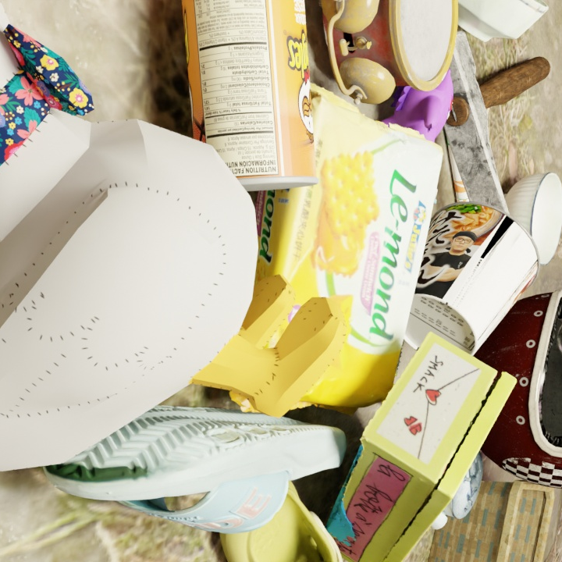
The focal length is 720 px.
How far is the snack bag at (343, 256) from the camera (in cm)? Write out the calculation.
Edge pixels: (364, 115), (301, 403)
Actual span across the line of sight ~ 22.7 cm
Apparent span = sqrt((364 - 301)**2 + (403 - 115)**2) = 295 px
Depth = focal length * actual span / apparent span = 720 * 22.7 / 295 = 55.4 cm
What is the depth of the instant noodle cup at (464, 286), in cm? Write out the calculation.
Edge pixels: (493, 208), (460, 347)
Actual span across the line of sight ~ 14.0 cm
Apparent span = sqrt((493 - 460)**2 + (347 - 208)**2) = 143 px
Depth = focal length * actual span / apparent span = 720 * 14.0 / 143 = 70.5 cm
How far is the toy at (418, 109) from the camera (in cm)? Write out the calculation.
Edge pixels: (450, 69), (418, 132)
Actual span across the line of sight ~ 6.4 cm
Apparent span = sqrt((450 - 418)**2 + (132 - 69)**2) = 71 px
Depth = focal length * actual span / apparent span = 720 * 6.4 / 71 = 64.9 cm
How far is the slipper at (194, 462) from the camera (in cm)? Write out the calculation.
Edge pixels: (46, 474), (344, 436)
Actual span across the line of sight ~ 19.8 cm
Apparent span = sqrt((344 - 46)**2 + (474 - 436)**2) = 300 px
Depth = focal length * actual span / apparent span = 720 * 19.8 / 300 = 47.5 cm
